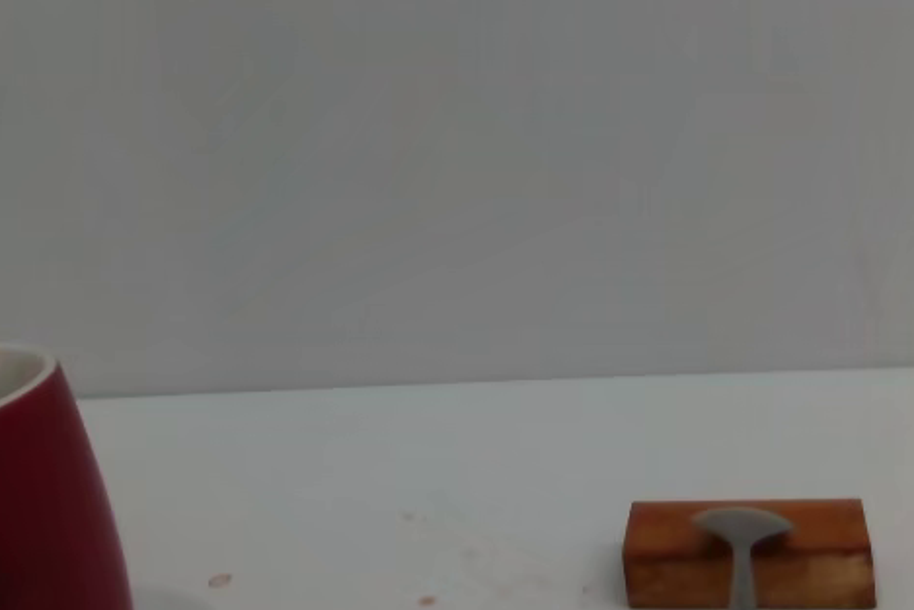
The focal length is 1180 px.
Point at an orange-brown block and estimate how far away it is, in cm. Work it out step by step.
Position in the image: (819, 566)
Opposite edges: (624, 554), (872, 554)
Apparent span = 872 - 624 = 248 px
Actual span ≈ 6.0 cm
Distance from the camera = focal length × actual span / apparent span = 1180 × 6.0 / 248 = 28.5 cm
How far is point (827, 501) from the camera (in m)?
0.314
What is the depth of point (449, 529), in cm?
35.9
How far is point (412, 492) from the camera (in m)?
0.389
